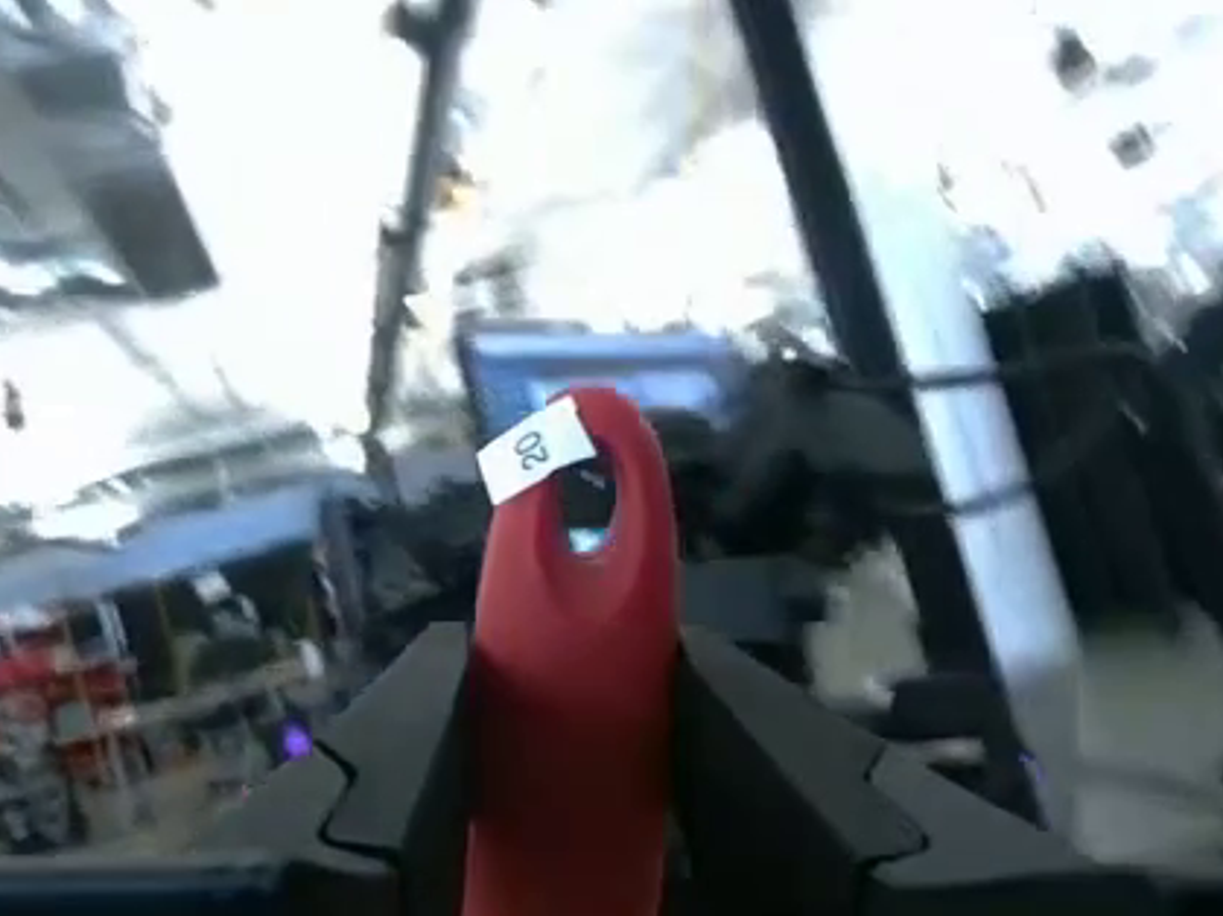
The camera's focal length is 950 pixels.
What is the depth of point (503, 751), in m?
0.09
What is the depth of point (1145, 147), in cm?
408.5
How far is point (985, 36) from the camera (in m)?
4.07
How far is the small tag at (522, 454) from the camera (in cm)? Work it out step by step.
Real size: about 1.2 cm
Endpoints: (482, 475), (581, 425)
Apparent size = sqrt((581 - 482)^2 + (475 - 425)^2) = 111 px
Distance = focal length * real size / apparent size = 950 * 1.2 / 111 = 10.3 cm
